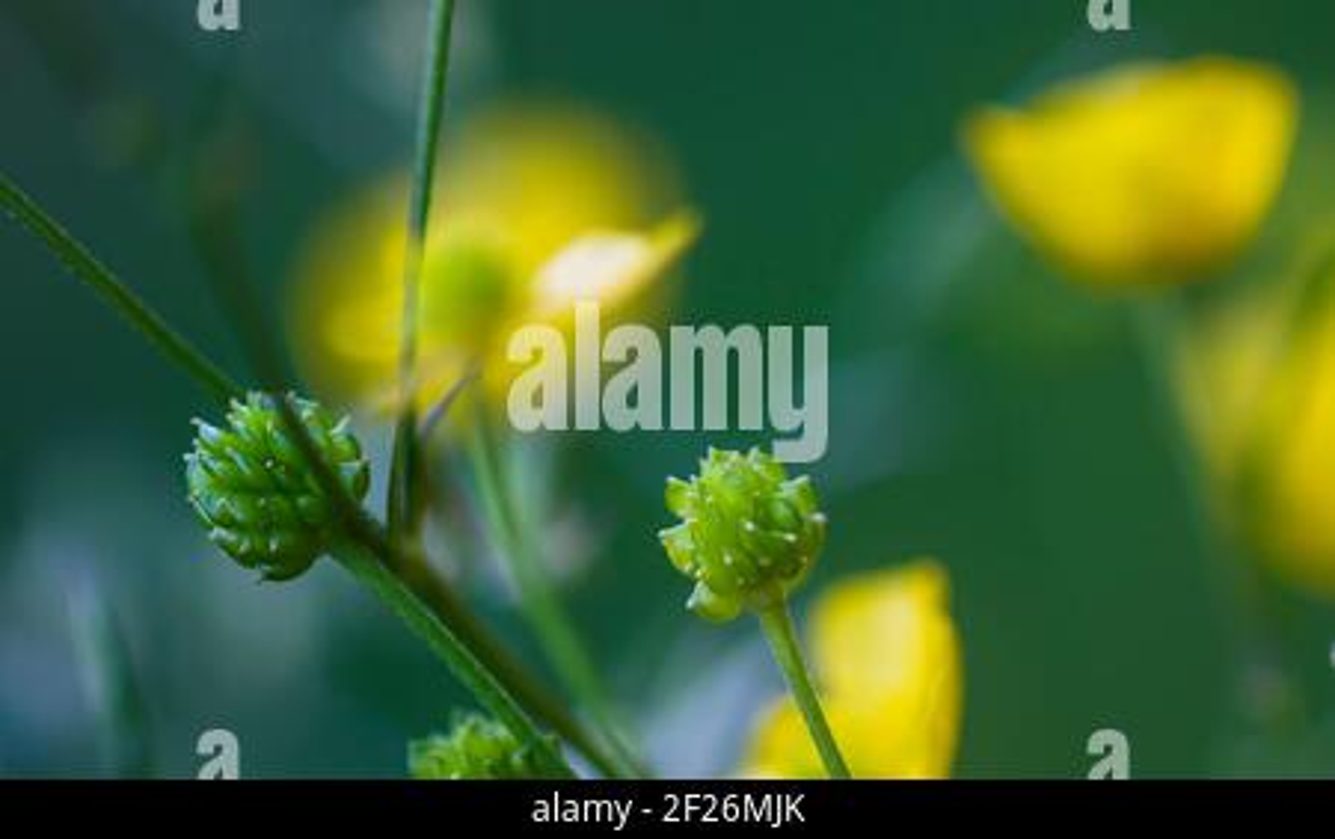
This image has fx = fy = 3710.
Find the distance between the spiky green seed pod at (271, 484) and the camera.
=> approximately 15.2 cm
Tell me the distance from the viewpoint to the curved stem at (541, 591).
=> approximately 17.4 cm
